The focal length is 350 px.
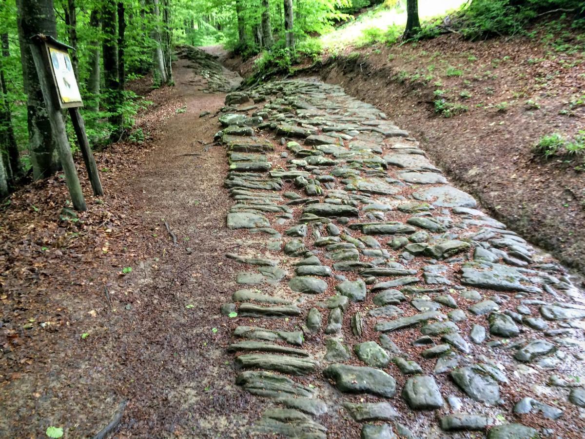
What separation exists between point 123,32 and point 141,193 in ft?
16.2

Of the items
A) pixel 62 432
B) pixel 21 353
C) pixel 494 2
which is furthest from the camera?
pixel 494 2

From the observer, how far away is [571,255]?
426cm

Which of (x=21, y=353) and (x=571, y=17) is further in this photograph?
(x=571, y=17)

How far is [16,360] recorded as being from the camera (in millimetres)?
2871

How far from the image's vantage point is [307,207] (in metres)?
5.64

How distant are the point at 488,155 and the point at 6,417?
7.43 meters

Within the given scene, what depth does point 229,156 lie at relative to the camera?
7.72 meters

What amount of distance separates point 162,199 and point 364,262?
3.73m

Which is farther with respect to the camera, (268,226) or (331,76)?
(331,76)

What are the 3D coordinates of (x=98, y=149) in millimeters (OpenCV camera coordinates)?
(-4878, -1773, 8719)

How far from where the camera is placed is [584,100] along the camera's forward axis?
21.0 ft

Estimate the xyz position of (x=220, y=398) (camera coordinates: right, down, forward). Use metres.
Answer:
(-0.56, 1.38, 2.67)

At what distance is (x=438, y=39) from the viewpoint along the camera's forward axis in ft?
37.9

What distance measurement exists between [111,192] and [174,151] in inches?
106

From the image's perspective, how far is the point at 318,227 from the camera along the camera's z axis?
203 inches

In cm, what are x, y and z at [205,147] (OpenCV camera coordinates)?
(-213, -177, 854)

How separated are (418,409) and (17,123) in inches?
431

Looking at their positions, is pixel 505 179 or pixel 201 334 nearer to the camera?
pixel 201 334

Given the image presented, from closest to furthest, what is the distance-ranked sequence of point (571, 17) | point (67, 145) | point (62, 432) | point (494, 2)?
point (62, 432) → point (67, 145) → point (571, 17) → point (494, 2)

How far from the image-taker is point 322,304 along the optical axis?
12.1 ft

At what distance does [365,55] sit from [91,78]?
355 inches

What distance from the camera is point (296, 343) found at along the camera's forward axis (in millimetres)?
3189
